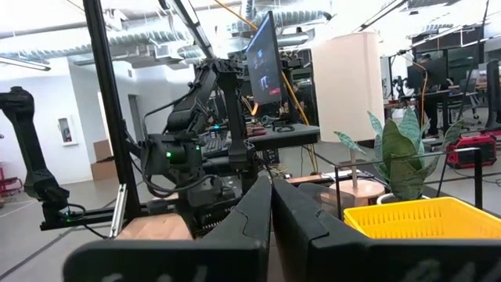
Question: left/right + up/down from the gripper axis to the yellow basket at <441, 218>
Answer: right by 263 millimeters / down by 170 millimeters

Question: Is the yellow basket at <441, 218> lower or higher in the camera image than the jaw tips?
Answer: lower

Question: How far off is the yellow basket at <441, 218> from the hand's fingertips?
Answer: 372 millimeters

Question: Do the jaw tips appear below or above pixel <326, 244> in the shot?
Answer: above

